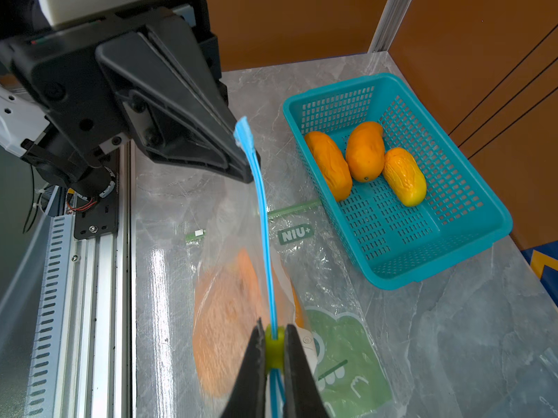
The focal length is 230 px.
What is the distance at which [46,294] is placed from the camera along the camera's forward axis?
0.378 meters

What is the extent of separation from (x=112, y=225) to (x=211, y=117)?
424mm

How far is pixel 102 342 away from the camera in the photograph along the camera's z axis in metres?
0.359

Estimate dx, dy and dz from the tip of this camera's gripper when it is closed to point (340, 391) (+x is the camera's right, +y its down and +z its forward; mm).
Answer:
(89, 194, 246)

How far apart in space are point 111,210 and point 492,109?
0.769m

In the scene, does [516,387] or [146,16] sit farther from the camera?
[516,387]

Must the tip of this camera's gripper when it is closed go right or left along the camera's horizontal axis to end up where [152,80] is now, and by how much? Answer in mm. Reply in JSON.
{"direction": "left", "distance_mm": 54}

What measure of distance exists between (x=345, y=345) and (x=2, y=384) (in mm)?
499

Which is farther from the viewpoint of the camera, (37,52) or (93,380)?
(93,380)

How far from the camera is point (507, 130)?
46.1 cm

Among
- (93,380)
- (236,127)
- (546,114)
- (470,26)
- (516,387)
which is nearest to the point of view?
(236,127)

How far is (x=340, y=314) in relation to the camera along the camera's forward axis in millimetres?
394

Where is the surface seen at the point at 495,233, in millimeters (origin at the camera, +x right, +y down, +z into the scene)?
(323, 33, 355)

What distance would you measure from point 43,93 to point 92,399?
0.413 meters

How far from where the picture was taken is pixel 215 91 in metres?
0.110

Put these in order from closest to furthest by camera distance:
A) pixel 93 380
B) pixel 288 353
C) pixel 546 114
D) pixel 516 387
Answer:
pixel 288 353, pixel 93 380, pixel 516 387, pixel 546 114

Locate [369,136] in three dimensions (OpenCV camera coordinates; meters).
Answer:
(0.179, -0.135, 0.464)

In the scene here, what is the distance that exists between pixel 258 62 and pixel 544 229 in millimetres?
730

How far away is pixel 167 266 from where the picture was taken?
1.338 ft

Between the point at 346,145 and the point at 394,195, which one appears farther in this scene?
the point at 346,145

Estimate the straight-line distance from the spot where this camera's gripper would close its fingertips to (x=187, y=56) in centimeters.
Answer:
12.4

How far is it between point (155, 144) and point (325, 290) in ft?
1.165

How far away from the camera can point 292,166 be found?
1.659ft

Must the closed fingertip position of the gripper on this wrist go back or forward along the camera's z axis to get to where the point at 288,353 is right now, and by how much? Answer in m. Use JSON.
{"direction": "back", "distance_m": 0.018}

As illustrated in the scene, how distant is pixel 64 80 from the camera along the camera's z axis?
0.320ft

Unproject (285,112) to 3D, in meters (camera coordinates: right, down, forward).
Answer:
(0.011, -0.164, 0.423)

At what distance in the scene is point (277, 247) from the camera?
1.424 ft
